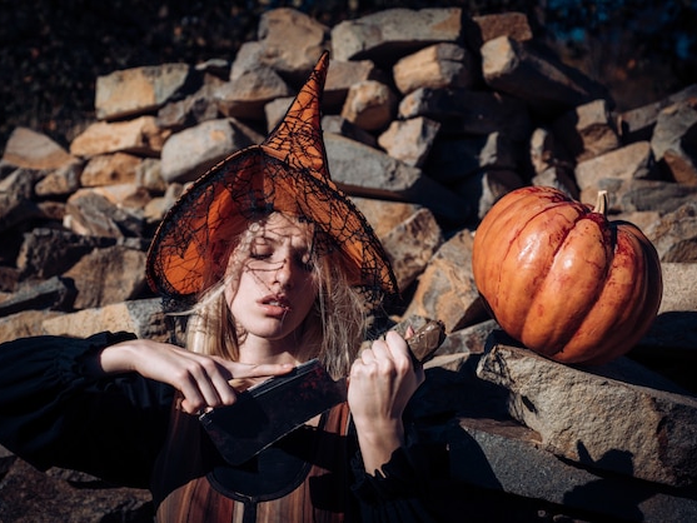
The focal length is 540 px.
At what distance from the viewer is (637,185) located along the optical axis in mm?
3795

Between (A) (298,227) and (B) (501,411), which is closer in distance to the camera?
(A) (298,227)

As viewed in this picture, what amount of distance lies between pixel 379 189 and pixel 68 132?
4491 millimetres

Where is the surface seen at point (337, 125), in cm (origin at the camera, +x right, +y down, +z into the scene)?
(-8, -96, 380)

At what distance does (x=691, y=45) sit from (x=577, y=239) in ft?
18.8

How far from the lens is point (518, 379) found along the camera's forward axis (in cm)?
215

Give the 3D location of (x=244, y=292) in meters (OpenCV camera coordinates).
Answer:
(-0.38, 0.11, 1.95)

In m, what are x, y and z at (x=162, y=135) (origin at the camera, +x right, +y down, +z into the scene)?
(-1.64, -1.10, 4.66)

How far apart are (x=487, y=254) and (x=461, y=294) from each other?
0.63 m

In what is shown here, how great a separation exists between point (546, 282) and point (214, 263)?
4.31 ft

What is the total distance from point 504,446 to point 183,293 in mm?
1442

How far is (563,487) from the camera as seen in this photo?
2.13m

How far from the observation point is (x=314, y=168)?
2.00 m

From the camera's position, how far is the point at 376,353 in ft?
5.32

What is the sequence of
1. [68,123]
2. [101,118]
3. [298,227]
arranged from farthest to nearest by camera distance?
[68,123]
[101,118]
[298,227]

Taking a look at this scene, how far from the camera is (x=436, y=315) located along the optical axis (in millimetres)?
3025

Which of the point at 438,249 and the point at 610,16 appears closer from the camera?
the point at 438,249

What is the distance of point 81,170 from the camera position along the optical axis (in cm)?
494

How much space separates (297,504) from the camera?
170 cm

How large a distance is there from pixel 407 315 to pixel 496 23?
8.48ft

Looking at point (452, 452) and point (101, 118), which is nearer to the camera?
point (452, 452)

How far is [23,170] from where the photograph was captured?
466cm

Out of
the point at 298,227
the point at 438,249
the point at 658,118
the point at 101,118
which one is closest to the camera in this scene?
the point at 298,227
